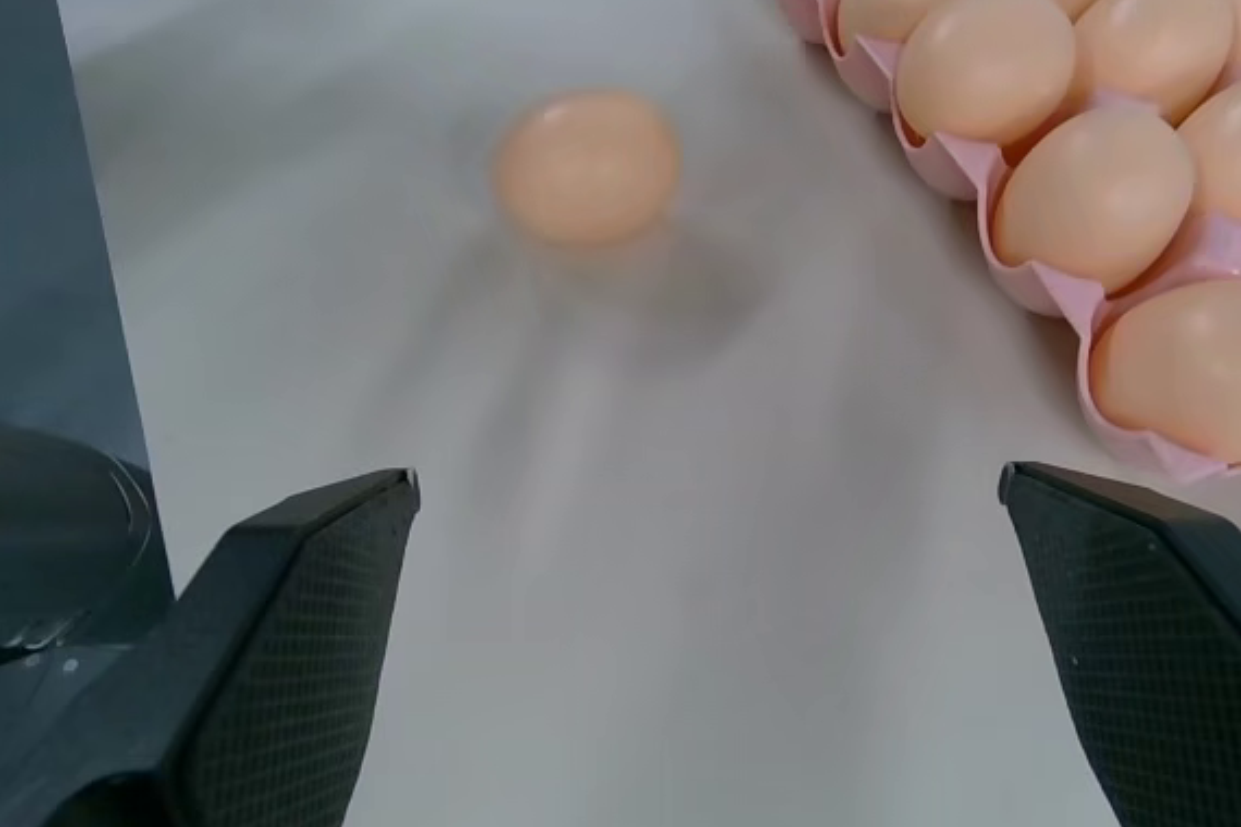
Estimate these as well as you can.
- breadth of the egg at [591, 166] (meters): 0.049
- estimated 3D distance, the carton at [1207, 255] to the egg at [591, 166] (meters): 0.150
